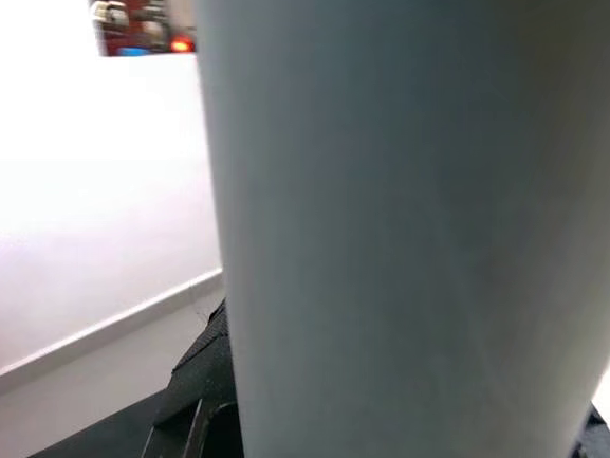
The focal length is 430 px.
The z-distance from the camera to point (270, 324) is 6.1 cm.
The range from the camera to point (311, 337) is 5.9 cm.
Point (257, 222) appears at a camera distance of 5.7 cm.
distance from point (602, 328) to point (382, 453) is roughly 3.5 cm
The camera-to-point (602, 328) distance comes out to 5.6 cm.
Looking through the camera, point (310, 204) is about 5.5 cm away.
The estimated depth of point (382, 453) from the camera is 6.3 cm.
